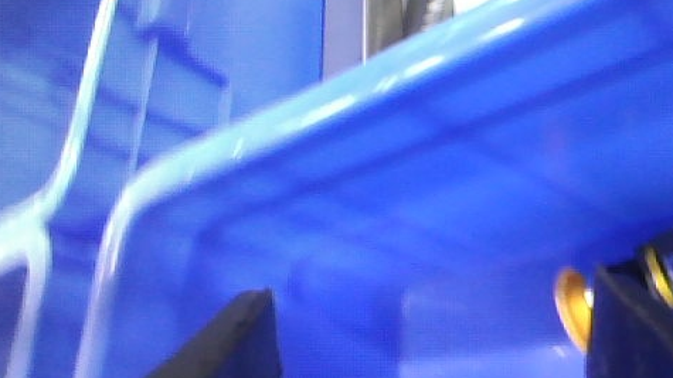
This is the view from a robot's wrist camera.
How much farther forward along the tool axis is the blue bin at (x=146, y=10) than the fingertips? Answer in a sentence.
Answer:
Looking down the gripper's axis, the fingertips are behind the blue bin at (x=146, y=10) by 268 millimeters.
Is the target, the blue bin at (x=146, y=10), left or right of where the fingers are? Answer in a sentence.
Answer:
To grasp the blue bin at (x=146, y=10), the jaws have to slide left.
